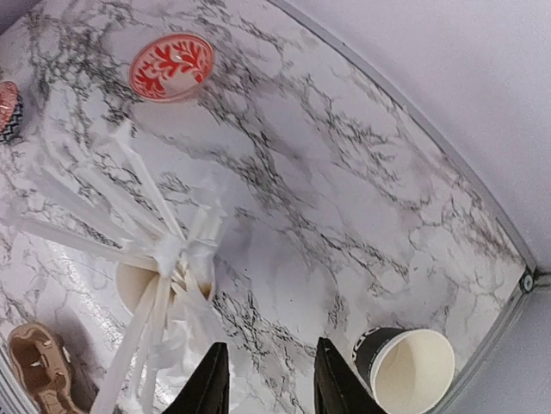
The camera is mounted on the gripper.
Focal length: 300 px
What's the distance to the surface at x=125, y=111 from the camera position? 38.0 cm
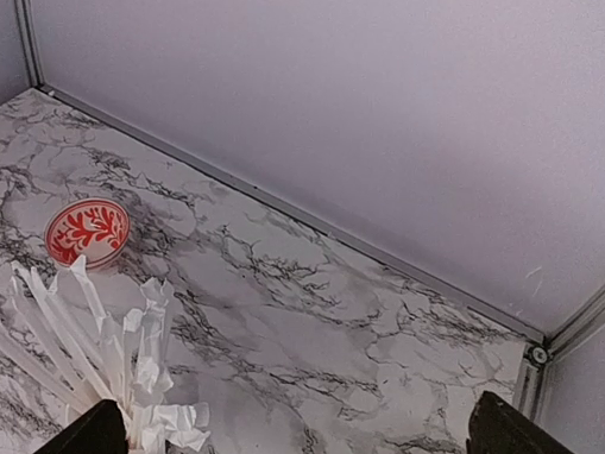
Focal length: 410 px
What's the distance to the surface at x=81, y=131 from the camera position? 68.9 cm
